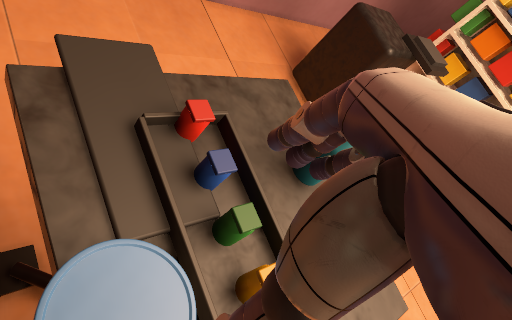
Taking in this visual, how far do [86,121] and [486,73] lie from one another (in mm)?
2877

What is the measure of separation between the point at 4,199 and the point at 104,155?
0.916m

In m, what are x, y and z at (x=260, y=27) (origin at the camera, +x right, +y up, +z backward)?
(0.033, 0.963, -2.500)

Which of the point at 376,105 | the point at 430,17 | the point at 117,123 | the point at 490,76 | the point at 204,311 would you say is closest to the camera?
the point at 376,105

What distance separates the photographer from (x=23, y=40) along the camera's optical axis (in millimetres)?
1384

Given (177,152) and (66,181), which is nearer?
(66,181)

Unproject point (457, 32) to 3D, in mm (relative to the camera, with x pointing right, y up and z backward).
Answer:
(1547, 979, -2642)

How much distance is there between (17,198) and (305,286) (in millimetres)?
1281

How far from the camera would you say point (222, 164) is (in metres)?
0.444

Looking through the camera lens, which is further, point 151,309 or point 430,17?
point 430,17

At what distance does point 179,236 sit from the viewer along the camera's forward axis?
0.399m

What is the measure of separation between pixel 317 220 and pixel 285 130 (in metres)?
0.099

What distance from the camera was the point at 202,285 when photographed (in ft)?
1.245

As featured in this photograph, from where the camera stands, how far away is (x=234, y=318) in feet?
0.376

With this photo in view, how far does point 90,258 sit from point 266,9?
2.607 metres

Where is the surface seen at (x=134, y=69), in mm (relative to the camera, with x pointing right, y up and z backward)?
(-177, 132, -502)

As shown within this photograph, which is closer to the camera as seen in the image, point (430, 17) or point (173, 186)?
point (173, 186)

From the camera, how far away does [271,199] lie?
0.543m

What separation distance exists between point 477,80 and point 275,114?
2.538 meters

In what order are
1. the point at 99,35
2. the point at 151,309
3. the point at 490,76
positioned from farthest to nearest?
1. the point at 490,76
2. the point at 99,35
3. the point at 151,309

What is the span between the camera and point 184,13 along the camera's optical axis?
2069 mm

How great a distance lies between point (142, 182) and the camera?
0.422 metres

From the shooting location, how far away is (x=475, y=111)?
0.076m
